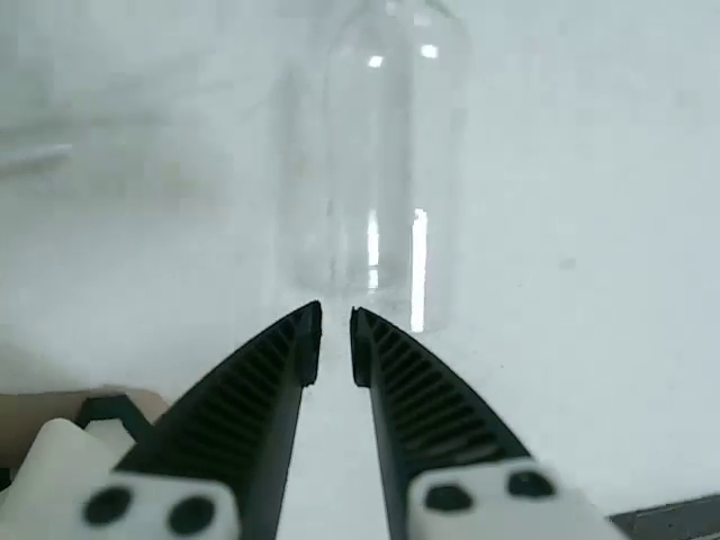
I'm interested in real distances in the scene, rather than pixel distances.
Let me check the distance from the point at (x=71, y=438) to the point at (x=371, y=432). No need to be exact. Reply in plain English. It's about 110 mm.
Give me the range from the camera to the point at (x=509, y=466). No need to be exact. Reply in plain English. Looks like 82 mm.
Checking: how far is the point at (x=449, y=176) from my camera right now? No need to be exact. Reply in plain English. Its depth is about 191 mm.
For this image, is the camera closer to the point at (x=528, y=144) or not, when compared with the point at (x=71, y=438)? no
